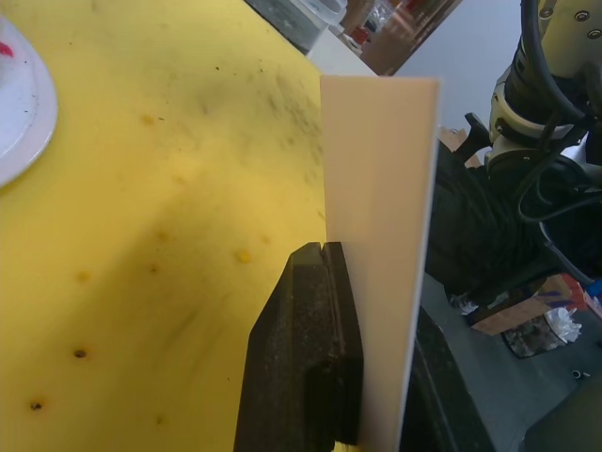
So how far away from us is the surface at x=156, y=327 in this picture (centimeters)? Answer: 11.9cm
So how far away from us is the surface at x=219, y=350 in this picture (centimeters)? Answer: 12.8cm
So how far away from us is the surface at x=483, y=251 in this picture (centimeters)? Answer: 99.0cm
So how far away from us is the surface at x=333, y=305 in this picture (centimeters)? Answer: 6.6cm
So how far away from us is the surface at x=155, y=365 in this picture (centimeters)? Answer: 11.2cm
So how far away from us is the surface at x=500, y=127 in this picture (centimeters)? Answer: 29.4cm
